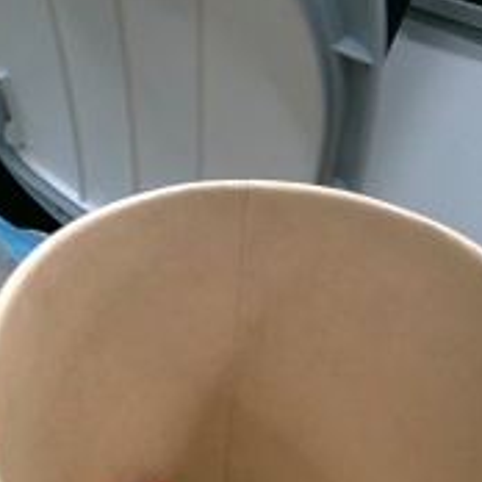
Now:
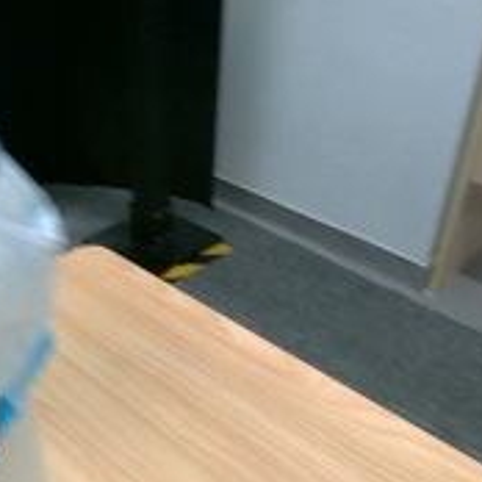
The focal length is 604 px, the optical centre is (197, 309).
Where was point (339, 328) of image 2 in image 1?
hidden
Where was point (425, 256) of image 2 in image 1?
hidden
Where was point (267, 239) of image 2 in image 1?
hidden
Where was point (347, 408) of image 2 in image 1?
out of view
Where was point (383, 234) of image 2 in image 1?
hidden
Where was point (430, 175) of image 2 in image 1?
out of view
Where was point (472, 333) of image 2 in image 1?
out of view
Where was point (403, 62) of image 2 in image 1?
out of view
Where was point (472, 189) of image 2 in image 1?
out of view
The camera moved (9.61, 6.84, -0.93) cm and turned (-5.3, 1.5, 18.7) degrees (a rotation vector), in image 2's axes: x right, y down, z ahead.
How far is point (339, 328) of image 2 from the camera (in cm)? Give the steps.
In image 1: hidden, so can't triangulate
Depth by eye ≈ 148.0 cm
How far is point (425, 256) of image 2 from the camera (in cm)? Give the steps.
In image 1: hidden, so can't triangulate
Depth by eye ≈ 155.9 cm
